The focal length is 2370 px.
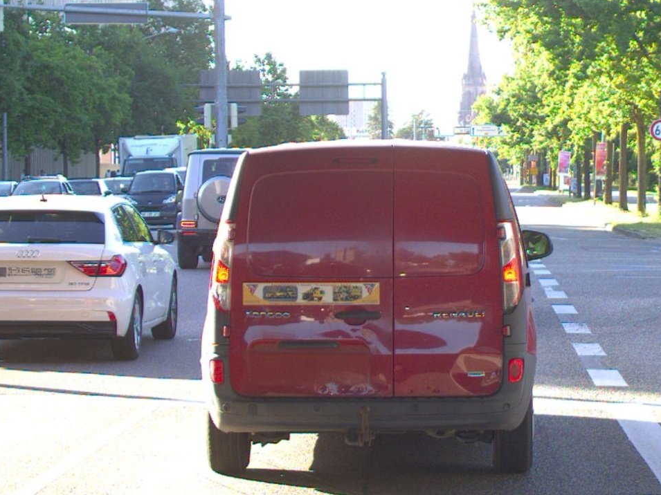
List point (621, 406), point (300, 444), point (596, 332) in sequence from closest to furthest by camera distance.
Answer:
point (300, 444) < point (621, 406) < point (596, 332)

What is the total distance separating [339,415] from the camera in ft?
38.7

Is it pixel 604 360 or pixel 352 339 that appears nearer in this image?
pixel 352 339

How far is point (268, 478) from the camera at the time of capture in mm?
12587

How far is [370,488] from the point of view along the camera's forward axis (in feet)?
39.7

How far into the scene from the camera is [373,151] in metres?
12.0

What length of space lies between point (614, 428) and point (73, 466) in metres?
3.83

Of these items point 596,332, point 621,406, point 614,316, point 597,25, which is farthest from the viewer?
point 597,25

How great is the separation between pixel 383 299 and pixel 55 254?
27.1ft

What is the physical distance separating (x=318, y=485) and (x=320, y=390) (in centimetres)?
68

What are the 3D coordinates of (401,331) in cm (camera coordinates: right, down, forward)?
(35, 42, 1182)

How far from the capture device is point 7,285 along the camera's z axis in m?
19.8

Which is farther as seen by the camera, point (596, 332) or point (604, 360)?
point (596, 332)

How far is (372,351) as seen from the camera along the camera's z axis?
1187cm

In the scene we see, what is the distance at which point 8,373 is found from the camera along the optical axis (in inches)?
752

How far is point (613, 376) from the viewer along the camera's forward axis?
19.0 m

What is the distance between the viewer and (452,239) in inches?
467

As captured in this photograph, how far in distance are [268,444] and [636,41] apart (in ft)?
192

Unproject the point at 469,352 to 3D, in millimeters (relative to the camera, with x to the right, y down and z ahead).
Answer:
(693, 521, 11826)

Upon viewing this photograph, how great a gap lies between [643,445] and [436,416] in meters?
2.75

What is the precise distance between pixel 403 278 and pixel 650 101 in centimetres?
6744

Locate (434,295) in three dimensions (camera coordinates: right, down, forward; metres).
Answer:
(0.52, 0.24, 11.85)

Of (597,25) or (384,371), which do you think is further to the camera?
(597,25)
